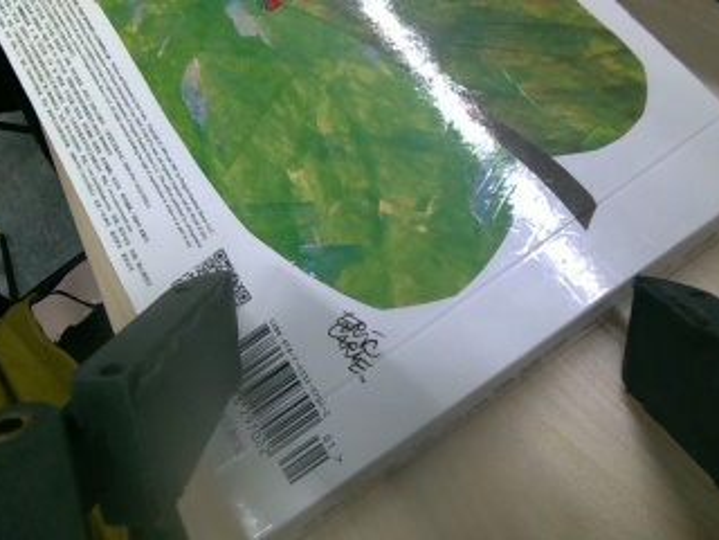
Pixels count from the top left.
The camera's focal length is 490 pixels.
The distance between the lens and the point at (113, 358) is 65mm.
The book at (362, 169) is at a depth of 105mm.
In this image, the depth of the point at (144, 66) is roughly 134mm.
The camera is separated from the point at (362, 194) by 103mm.
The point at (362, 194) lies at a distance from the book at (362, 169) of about 6mm.
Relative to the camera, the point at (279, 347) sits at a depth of 95mm.
